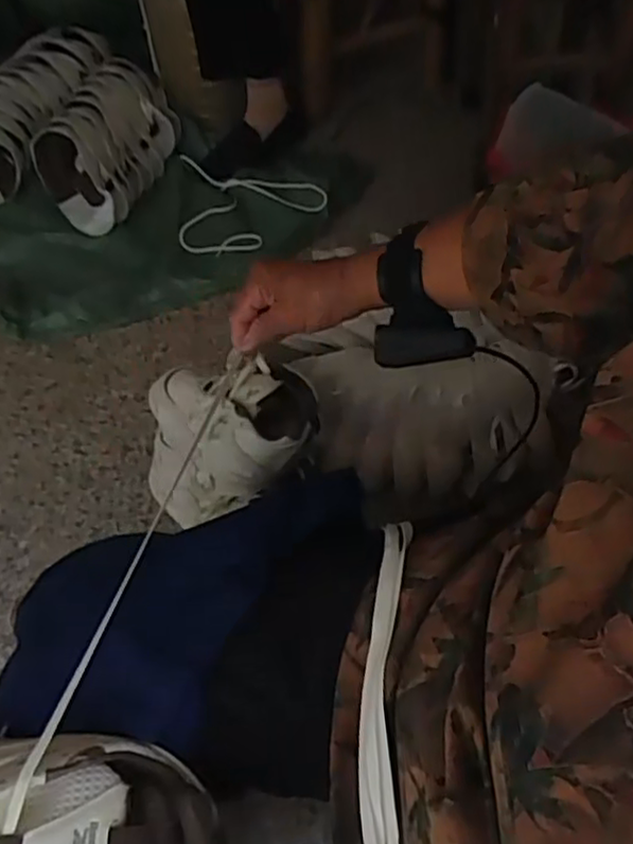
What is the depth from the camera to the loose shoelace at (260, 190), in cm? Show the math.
Opposite edges: (179, 160), (326, 191)
Real span across the line of sight ≈ 26.5 cm
Span in pixels = √((326 − 179)² + (191 − 160)²) = 150 px
Focal length ≈ 700 px
Distance from the camera = focal length × real span ÷ span in pixels = 700 × 26.5 ÷ 150 = 123.7 cm
